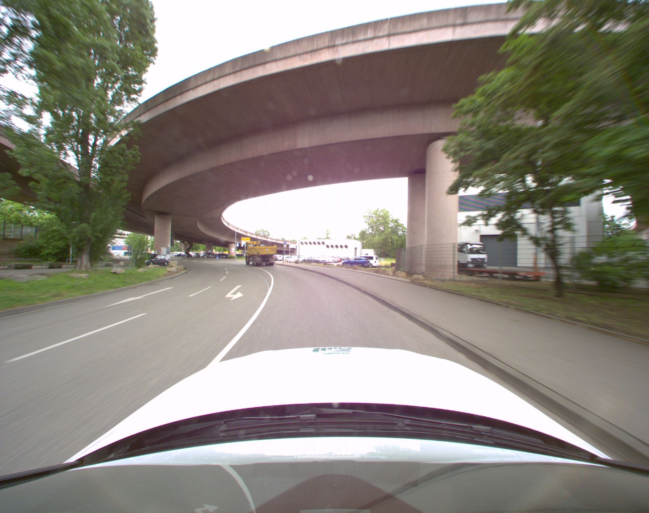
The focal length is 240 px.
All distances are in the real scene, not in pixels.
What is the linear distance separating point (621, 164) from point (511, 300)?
4.08 m

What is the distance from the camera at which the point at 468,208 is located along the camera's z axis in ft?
139

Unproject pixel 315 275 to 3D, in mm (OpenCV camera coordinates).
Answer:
(-949, 1474, 17361)

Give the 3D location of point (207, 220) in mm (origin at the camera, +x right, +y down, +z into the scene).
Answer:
(-24706, -6955, 49405)

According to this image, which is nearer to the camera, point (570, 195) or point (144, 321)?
point (570, 195)

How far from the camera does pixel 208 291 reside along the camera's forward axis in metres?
10.2

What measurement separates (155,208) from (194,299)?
104ft

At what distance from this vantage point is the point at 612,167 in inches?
160

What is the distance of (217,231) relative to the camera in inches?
2432

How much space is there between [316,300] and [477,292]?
5.58 m

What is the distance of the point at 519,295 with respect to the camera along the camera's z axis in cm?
805

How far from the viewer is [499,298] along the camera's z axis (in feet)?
23.8

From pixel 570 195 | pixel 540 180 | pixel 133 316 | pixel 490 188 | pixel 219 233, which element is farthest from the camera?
pixel 219 233

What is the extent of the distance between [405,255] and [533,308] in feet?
47.3

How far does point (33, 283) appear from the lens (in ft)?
33.1

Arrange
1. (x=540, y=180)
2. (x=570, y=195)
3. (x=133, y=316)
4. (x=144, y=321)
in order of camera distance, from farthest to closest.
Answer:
(x=540, y=180), (x=133, y=316), (x=144, y=321), (x=570, y=195)

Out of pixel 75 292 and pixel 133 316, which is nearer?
pixel 133 316

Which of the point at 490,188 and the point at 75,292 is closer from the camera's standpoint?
the point at 490,188

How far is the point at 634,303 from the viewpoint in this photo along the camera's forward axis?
6.44 metres

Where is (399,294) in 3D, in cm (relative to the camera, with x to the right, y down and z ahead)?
(242, 134, 830)

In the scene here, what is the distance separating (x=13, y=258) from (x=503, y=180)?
3760cm

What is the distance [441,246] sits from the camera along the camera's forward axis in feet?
50.2

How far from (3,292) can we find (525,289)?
18.9 metres
